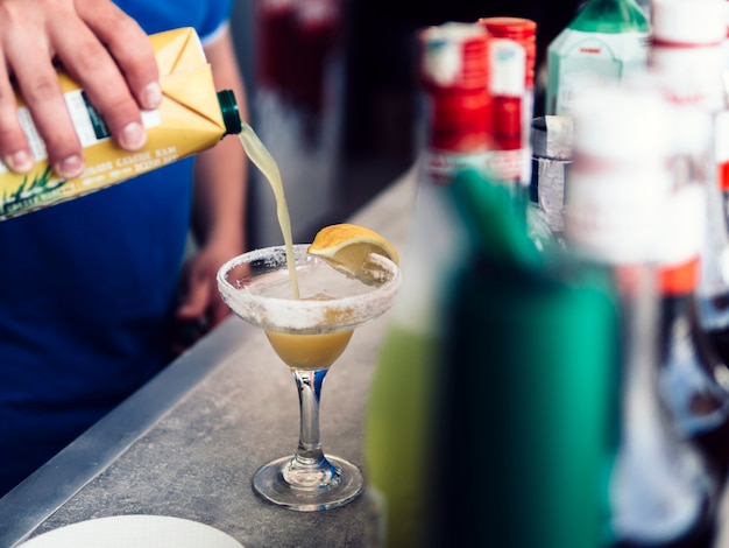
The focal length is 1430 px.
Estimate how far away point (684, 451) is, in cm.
61.5
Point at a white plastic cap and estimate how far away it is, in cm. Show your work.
Pixel: (621, 125)
Opposite edges: (574, 120), (670, 130)
Size in pixels = sqrt((670 - 574)^2 + (130 - 120)^2) = 97 px
Physical size: about 3.9 cm
Distance from the camera = focal length * physical size / size in pixels = 1430 * 3.9 / 97 = 57.5 cm
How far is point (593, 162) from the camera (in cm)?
57.8
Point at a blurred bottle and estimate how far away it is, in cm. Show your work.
Pixel: (530, 61)
Opposite edges: (512, 18), (528, 182)
Size in pixels = sqrt((528 - 512)^2 + (182 - 18)^2) = 165 px
Physical size: about 8.8 cm
Distance from the camera = focal length * physical size / size in pixels = 1430 * 8.8 / 165 = 76.3 cm
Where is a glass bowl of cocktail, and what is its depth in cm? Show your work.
Pixel: (311, 342)
Opposite edges: (302, 510), (320, 232)
Size in pixels = sqrt((320 - 302)^2 + (510 - 232)^2) = 279 px
Physical size: about 17.1 cm
Distance from the camera = focal length * physical size / size in pixels = 1430 * 17.1 / 279 = 87.6 cm
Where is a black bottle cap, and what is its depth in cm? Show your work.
Pixel: (229, 112)
Opposite edges: (225, 90), (234, 134)
Size in pixels = sqrt((234 - 225)^2 + (134 - 90)^2) = 45 px
Physical size: about 2.9 cm
Distance from the camera = focal length * physical size / size in pixels = 1430 * 2.9 / 45 = 92.2 cm
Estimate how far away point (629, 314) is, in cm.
59.7
